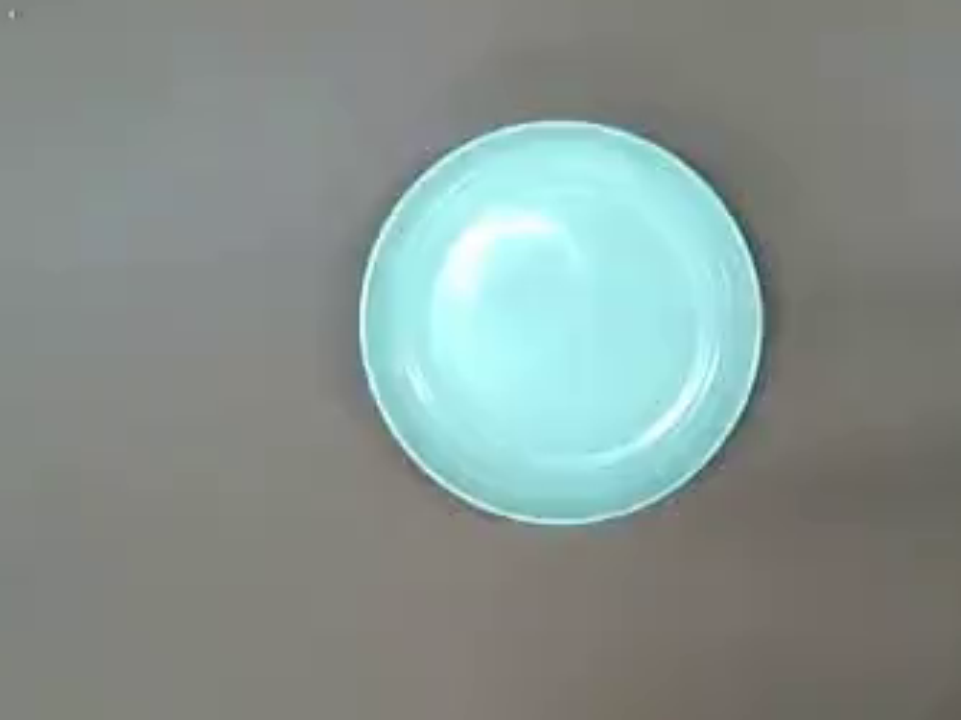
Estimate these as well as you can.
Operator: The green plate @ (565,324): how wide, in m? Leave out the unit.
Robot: 0.200
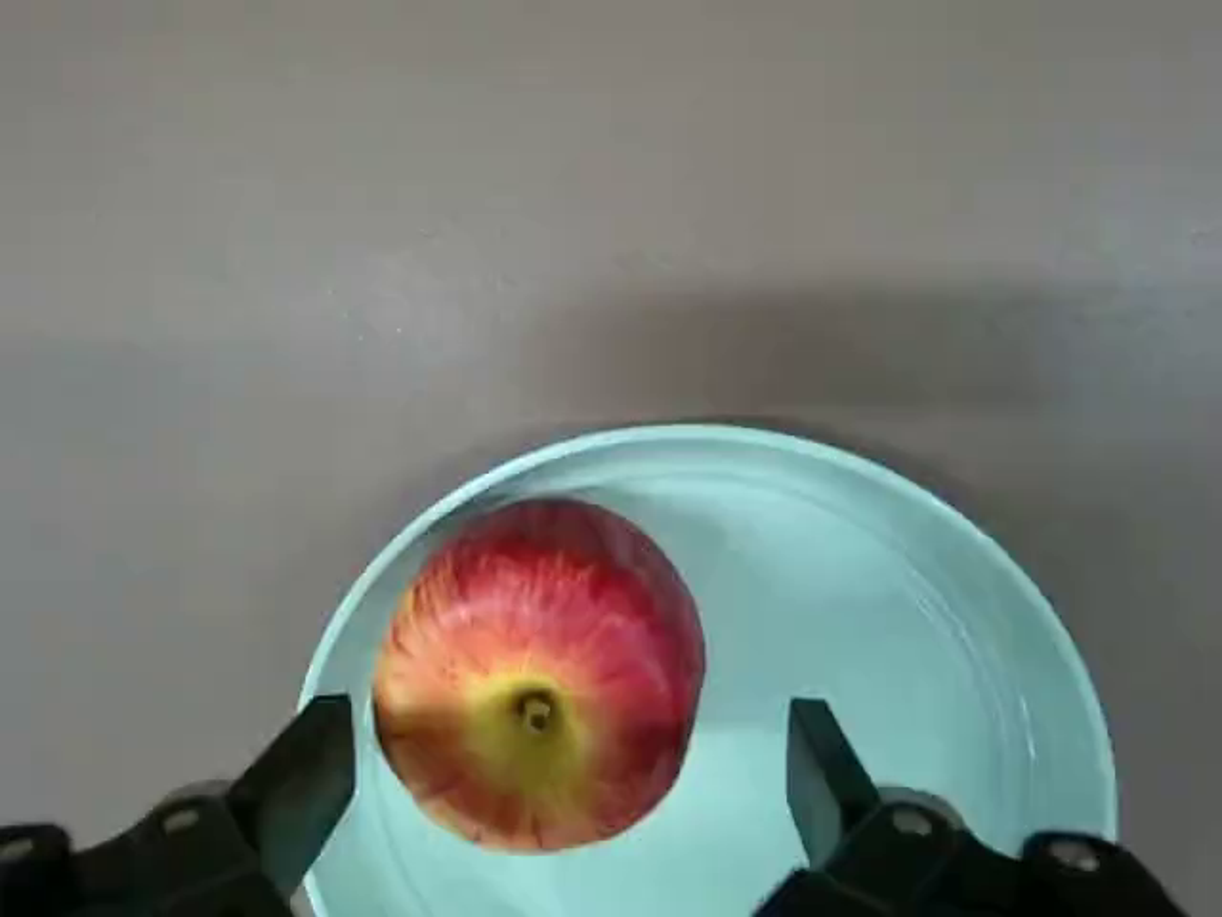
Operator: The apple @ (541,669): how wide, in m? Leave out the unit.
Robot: 0.063
